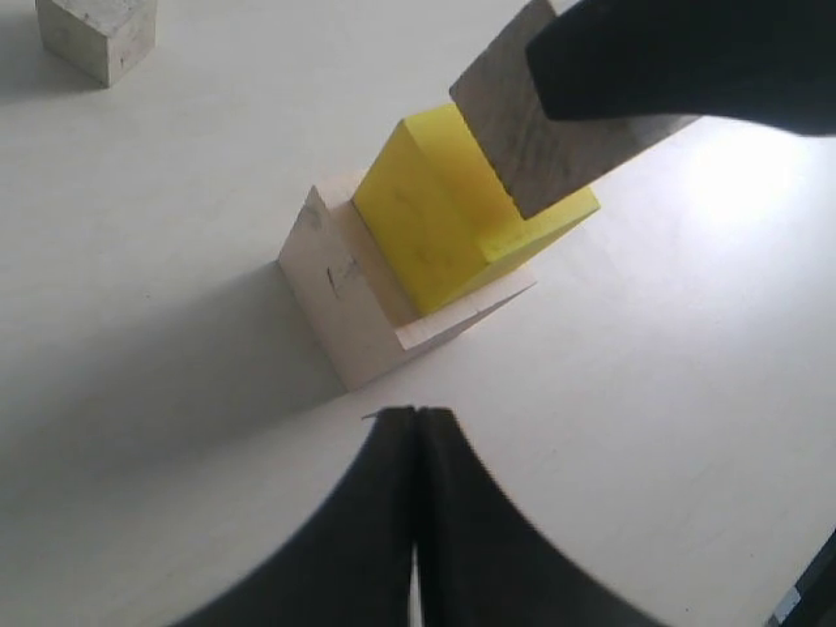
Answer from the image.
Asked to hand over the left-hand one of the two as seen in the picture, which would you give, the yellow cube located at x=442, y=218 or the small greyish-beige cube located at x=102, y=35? the small greyish-beige cube
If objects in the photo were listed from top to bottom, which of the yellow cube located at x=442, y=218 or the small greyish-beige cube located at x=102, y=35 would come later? the yellow cube
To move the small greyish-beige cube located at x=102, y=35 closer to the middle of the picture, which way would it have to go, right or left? right
